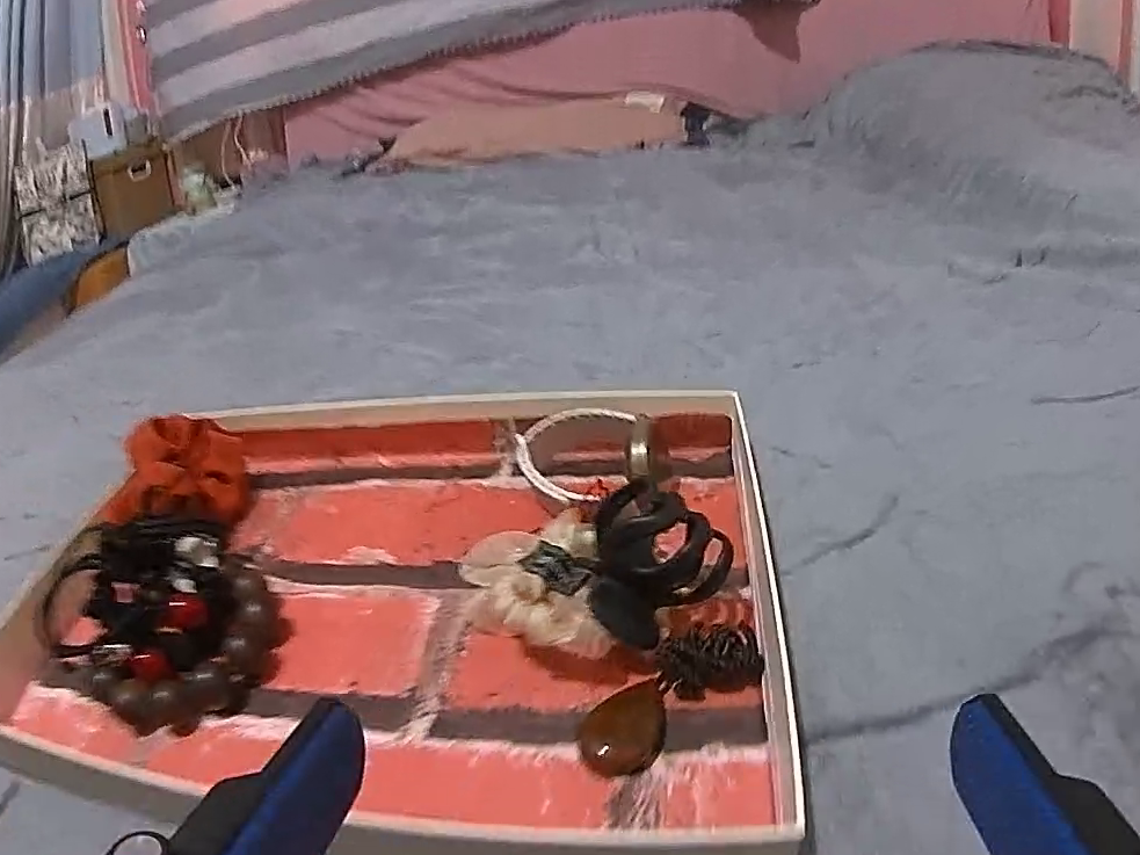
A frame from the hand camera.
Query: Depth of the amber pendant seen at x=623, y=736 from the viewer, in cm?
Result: 21.9 centimeters.
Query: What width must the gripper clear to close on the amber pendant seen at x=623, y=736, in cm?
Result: About 3.0 centimeters.
